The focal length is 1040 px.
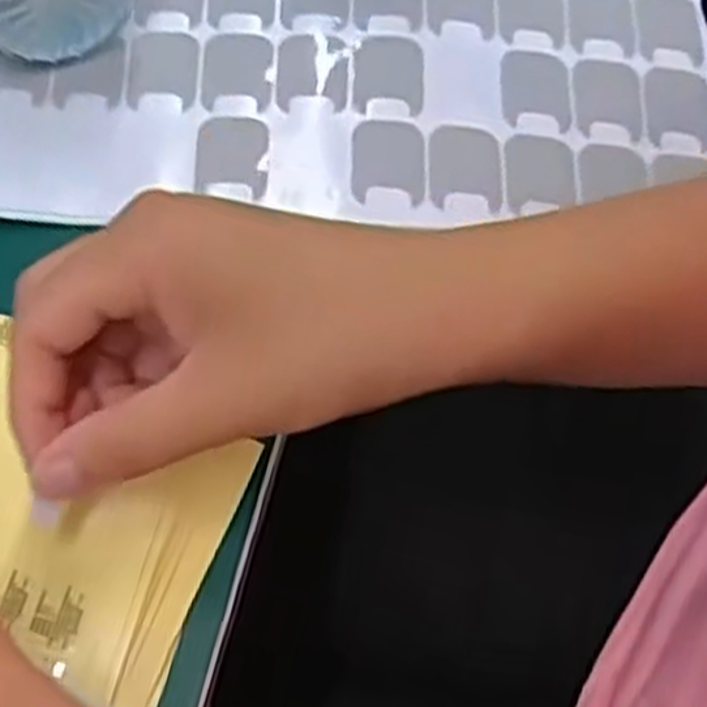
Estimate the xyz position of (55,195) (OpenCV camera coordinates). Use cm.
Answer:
(-10.1, -5.3, 35.5)

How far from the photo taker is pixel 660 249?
283 mm

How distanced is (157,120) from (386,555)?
213 mm

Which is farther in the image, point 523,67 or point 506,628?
point 506,628

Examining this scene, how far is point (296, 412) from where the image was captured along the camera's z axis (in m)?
0.26

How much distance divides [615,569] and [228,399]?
0.26m

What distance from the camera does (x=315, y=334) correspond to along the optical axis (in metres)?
0.25

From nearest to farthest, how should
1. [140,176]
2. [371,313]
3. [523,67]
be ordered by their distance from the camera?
[371,313], [140,176], [523,67]

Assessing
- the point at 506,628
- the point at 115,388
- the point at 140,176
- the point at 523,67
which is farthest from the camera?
the point at 506,628

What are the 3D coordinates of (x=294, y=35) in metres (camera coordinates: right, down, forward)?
(-0.023, -0.111, 0.396)

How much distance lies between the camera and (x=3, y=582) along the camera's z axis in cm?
28.4

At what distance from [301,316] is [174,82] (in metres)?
0.17

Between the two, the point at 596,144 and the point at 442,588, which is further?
the point at 442,588

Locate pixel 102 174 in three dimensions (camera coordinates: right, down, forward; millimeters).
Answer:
(-86, -60, 362)

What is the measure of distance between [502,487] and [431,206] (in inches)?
5.69

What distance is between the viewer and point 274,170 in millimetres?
365

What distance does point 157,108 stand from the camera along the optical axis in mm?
376

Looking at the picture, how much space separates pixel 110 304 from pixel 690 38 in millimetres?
264

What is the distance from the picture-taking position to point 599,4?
42.5 centimetres

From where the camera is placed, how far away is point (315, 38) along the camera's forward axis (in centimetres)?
39.4

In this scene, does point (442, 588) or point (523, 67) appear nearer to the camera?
point (523, 67)

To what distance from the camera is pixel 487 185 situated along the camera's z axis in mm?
375

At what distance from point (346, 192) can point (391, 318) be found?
0.12 meters
